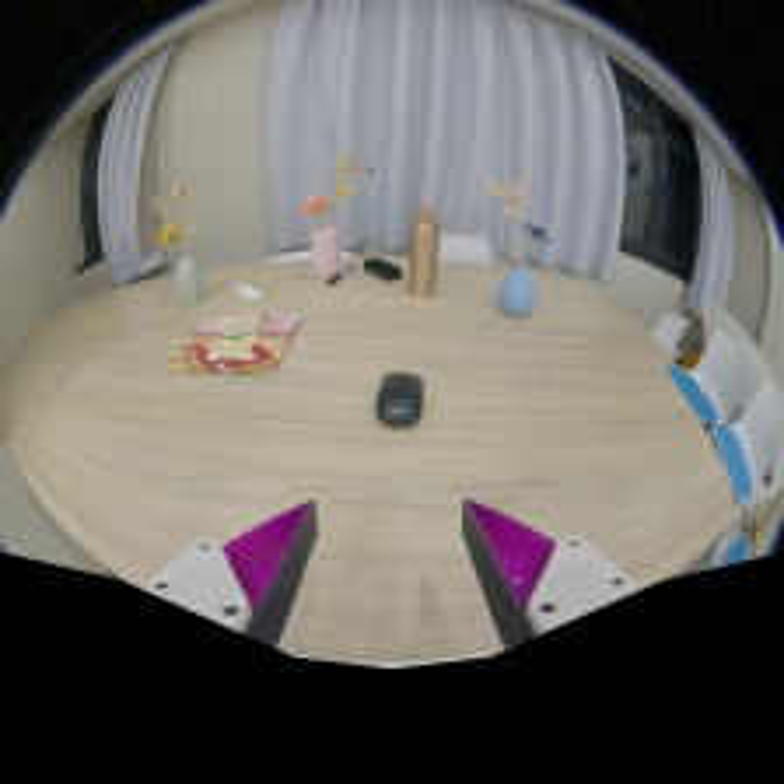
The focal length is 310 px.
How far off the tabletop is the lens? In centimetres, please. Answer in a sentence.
It's 29.6 centimetres up.
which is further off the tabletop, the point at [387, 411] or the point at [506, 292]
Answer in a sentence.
The point at [506, 292] is higher.
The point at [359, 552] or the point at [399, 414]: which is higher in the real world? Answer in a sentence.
The point at [399, 414] is higher.
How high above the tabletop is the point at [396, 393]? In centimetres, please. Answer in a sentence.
It's 3.3 centimetres up.
